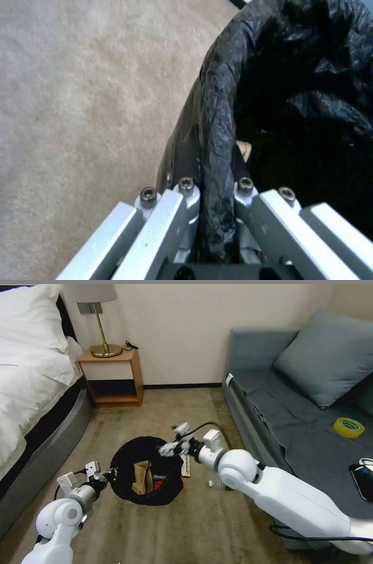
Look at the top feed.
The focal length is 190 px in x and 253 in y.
### At what distance from the camera does the bin at x=219, y=112 appear?
Approx. 10.2 centimetres.

### At what distance from the camera does the spot at x=78, y=21 appear?
Approx. 53.7 centimetres.

### At what distance from the camera does the spot at x=203, y=244 appear?
Approx. 9.0 centimetres.

### At what distance from the camera does the spot at x=6, y=48 appear?
Approx. 40.6 centimetres.

